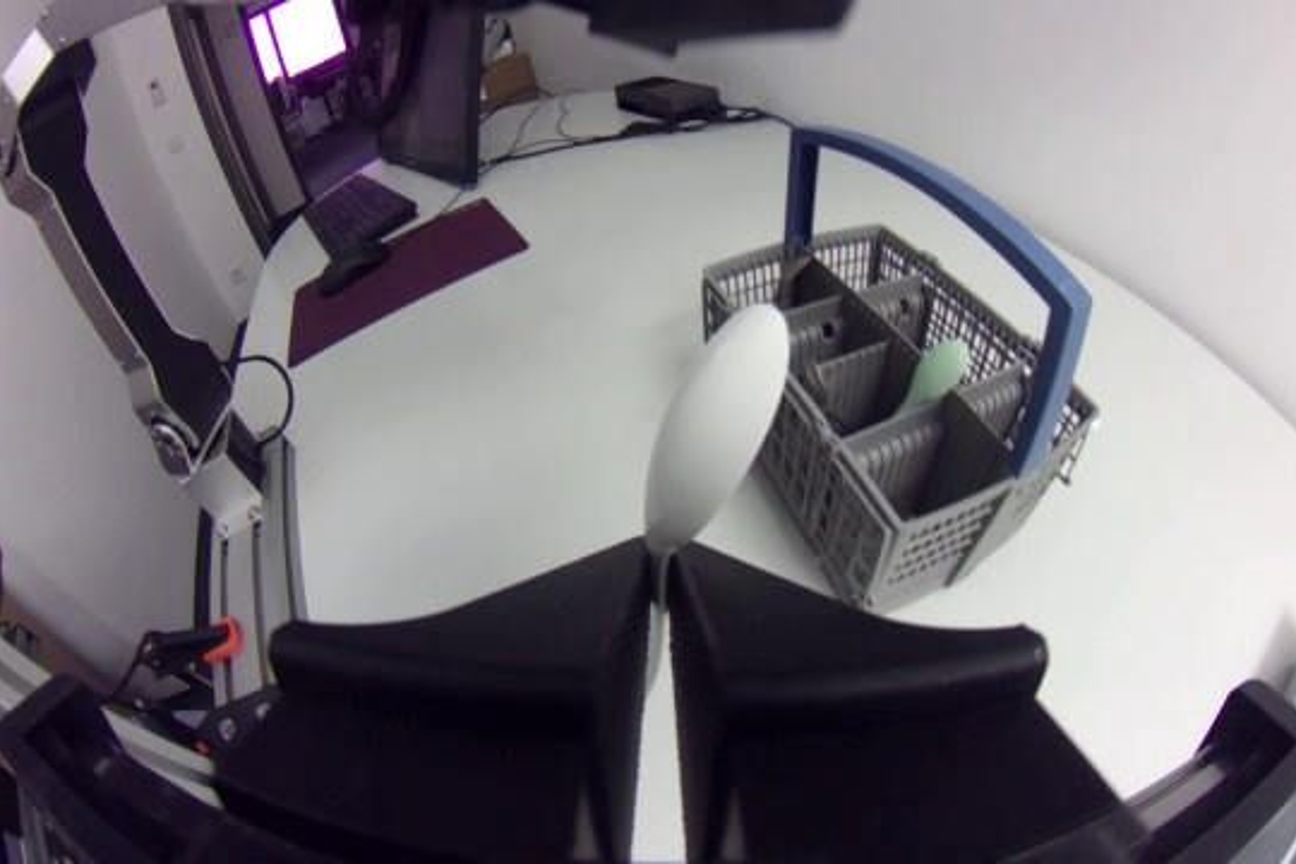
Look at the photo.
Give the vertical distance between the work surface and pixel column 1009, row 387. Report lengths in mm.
97
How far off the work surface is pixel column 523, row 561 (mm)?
0
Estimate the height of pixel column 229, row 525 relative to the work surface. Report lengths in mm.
43
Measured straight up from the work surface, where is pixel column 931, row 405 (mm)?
112
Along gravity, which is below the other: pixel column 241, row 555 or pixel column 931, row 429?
pixel column 241, row 555
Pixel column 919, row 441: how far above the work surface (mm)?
95
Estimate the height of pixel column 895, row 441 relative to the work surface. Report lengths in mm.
98
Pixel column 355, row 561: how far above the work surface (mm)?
0
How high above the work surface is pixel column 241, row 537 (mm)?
39
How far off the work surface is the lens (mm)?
309
